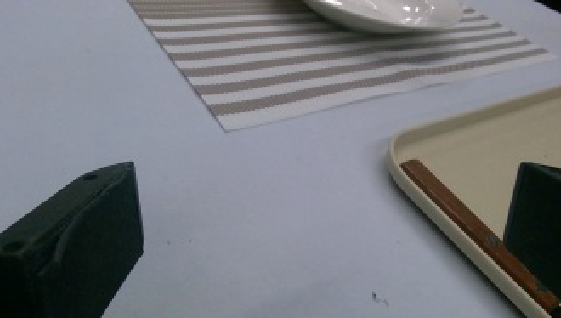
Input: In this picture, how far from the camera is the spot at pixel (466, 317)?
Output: Approximately 16.2 centimeters.
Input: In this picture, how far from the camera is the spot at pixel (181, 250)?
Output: Approximately 16.0 centimeters.
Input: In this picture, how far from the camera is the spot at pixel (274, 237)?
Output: Approximately 17.4 centimeters.
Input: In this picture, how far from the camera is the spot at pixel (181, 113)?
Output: Approximately 22.6 centimeters.
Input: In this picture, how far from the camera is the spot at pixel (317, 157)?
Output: Approximately 22.2 centimeters.
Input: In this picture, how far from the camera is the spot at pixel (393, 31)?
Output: Approximately 35.0 centimeters.
